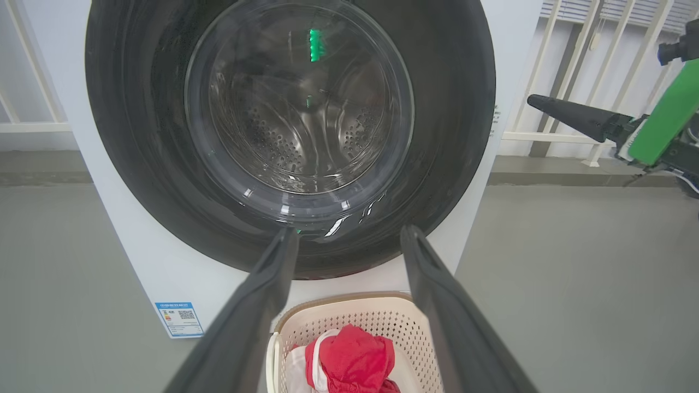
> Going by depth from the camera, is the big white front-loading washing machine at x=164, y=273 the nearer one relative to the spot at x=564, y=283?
yes
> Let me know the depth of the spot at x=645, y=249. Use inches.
36.0 inches
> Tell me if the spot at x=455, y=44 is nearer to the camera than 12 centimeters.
no
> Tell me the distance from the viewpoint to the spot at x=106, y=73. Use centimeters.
27.2 centimeters
